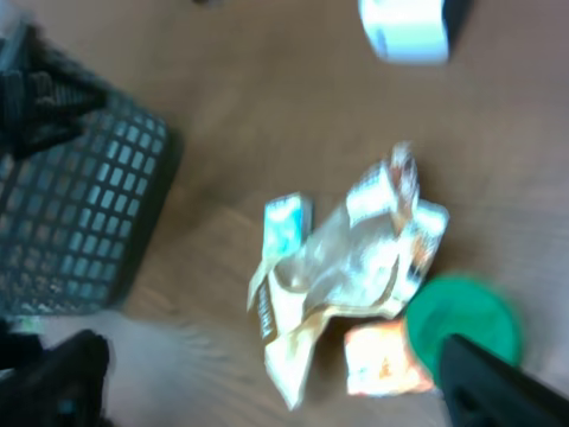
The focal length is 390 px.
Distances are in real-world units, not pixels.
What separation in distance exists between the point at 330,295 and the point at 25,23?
0.363 meters

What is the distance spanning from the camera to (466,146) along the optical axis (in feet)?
1.121

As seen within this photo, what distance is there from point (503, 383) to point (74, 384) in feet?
0.277

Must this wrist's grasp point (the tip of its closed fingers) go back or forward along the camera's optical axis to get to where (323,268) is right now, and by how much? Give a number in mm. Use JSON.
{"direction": "forward", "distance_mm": 216}

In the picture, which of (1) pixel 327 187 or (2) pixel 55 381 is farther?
(1) pixel 327 187

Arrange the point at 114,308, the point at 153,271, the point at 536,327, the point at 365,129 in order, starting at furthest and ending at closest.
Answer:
the point at 114,308 > the point at 153,271 > the point at 365,129 > the point at 536,327

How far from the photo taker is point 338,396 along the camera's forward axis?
350mm

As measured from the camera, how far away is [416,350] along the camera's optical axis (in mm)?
238

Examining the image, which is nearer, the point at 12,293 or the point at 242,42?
the point at 12,293

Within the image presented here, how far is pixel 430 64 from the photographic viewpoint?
0.392m

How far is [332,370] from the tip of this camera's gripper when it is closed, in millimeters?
293

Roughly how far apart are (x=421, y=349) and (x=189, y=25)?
2.675ft

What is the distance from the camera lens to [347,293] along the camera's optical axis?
283 mm

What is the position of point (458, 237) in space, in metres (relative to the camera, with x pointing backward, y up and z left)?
(-0.323, -0.020, -0.146)

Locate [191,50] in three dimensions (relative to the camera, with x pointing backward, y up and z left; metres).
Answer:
(-0.773, 0.330, 0.188)

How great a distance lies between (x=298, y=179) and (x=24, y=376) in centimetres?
40.8

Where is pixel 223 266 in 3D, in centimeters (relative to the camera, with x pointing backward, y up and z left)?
(-50.7, -6.9, 8.0)

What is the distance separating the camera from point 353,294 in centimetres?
28.0

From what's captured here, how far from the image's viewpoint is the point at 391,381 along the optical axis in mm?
297

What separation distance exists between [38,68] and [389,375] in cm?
38.4

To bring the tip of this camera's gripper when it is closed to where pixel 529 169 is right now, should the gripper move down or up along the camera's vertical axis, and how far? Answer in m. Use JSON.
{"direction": "up", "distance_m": 0.070}

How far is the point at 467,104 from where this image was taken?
0.353m

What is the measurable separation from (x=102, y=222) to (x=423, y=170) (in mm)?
464

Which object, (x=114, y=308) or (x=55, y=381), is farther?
(x=114, y=308)

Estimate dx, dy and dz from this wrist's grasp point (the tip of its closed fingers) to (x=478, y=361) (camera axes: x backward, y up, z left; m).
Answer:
(0.018, 0.005, -0.040)

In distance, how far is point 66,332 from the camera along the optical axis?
0.750m

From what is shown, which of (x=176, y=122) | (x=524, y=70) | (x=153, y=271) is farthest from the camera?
(x=176, y=122)
